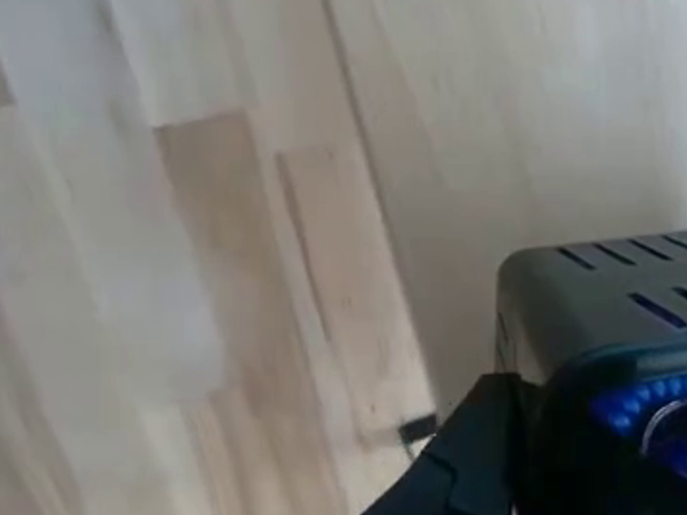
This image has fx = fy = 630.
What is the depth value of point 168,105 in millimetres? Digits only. 275
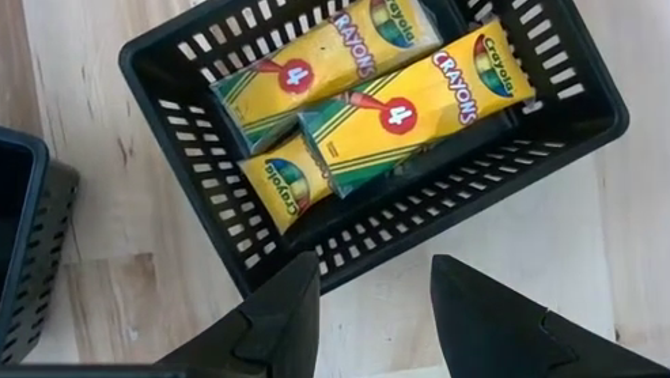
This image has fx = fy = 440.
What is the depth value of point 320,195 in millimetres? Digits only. 188
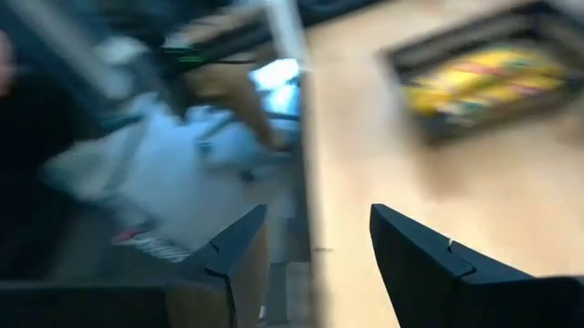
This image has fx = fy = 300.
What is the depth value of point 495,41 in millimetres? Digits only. 293
